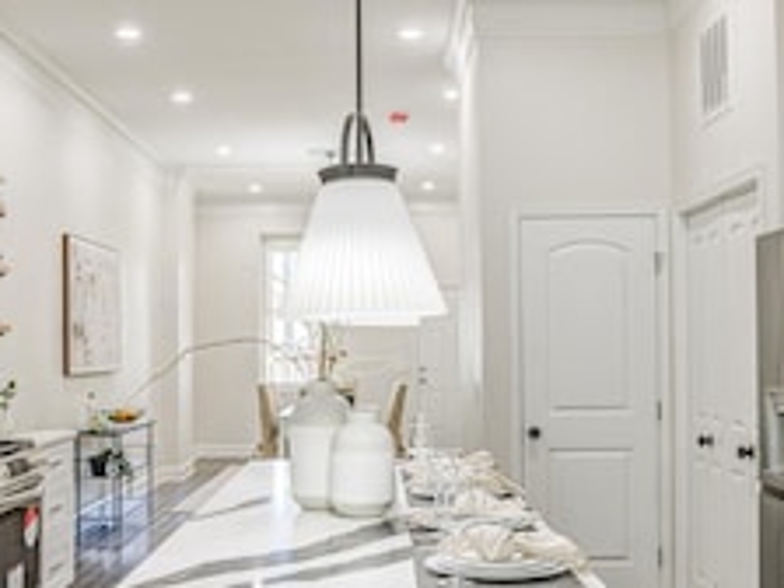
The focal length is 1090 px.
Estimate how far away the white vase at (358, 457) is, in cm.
288.7
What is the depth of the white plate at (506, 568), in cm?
218.0
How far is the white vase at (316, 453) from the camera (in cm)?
305.5
